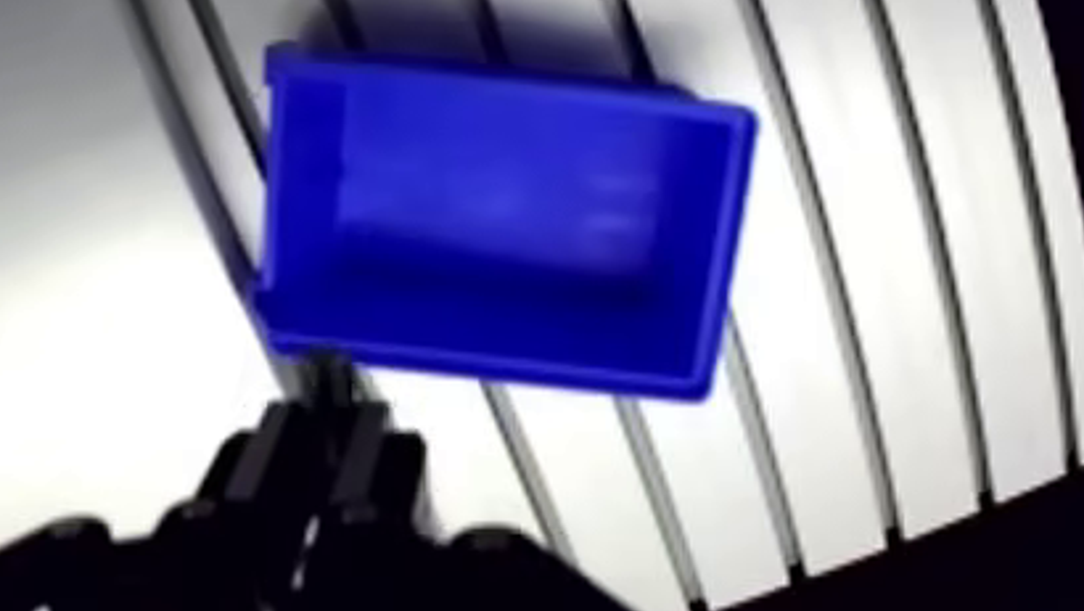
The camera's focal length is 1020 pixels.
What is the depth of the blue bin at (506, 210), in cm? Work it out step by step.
True size ≈ 16.6 cm
Edges: (270, 199), (733, 252)
Size in the image = √((733 - 270)² + (252 - 199)²) = 466 px
Depth = focal length × true size / size in the image = 1020 × 16.6 / 466 = 36.3 cm
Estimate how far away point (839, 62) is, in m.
0.38
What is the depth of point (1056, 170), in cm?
39.1
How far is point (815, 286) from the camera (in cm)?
40.9
